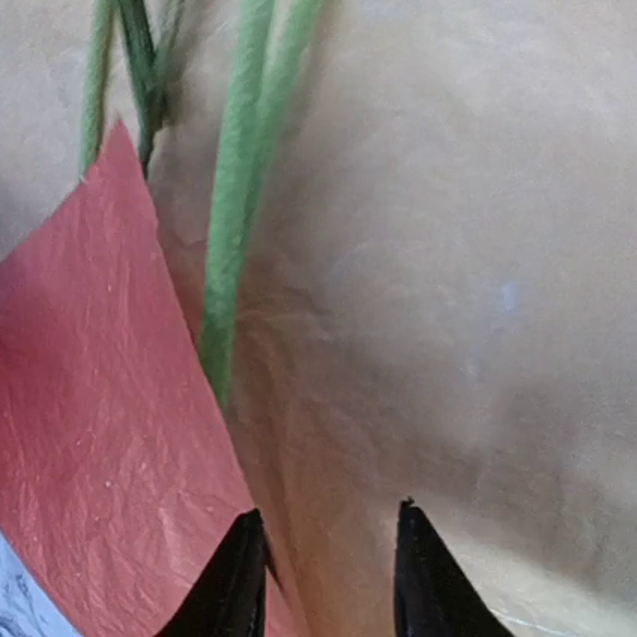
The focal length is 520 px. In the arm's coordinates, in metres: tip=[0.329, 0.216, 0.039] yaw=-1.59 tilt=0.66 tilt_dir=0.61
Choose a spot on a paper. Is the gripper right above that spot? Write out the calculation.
Paper: at (107, 470)
Going straight down, the gripper lands at: (378, 487)
Error right in the picture ~ -0.091 m
Error up in the picture ~ -0.009 m (measured in the arm's xy plane; from this camera angle, the point appears above the landing spot)
Picture right, in the arm's axes = (cos(yaw), sin(yaw)) = (cos(-1.59), sin(-1.59)) = (-0.019, -1.000)
Picture up, in the arm's axes = (-sin(yaw), cos(yaw)) = (1.000, -0.019)
Move = error right * picture right + error up * picture up = -0.091 * (-0.019, -1.000) + (-0.009) * (1.000, -0.019) = (-0.007, 0.091) m
Target = tip + move = (0.329, 0.216) + (-0.007, 0.091) = (0.322, 0.307) m
Distance to move = sqrt((-0.007)**2 + 0.091**2) = 0.091 m
Lined up (within 0.02 m)? 0.091 >= 0.02, so no
